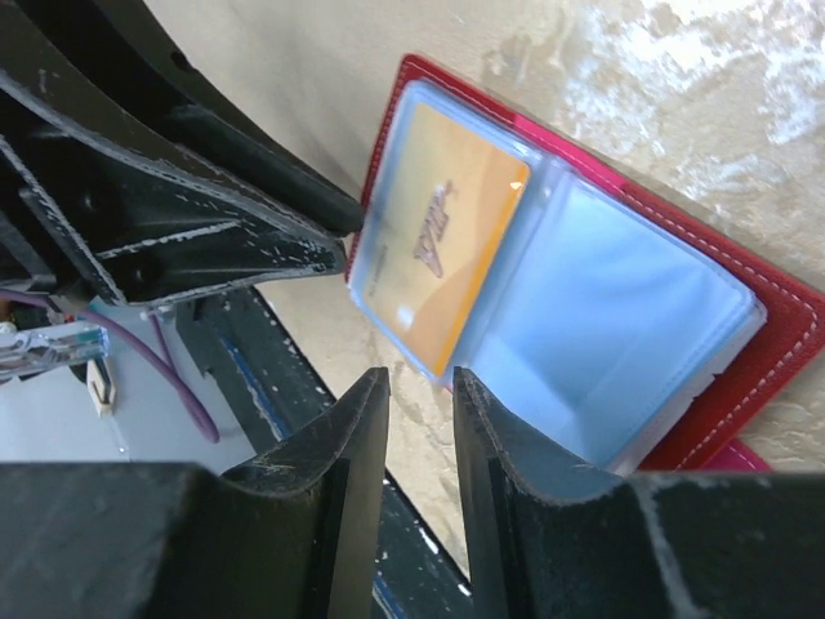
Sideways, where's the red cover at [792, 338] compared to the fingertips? 0.085m to the right
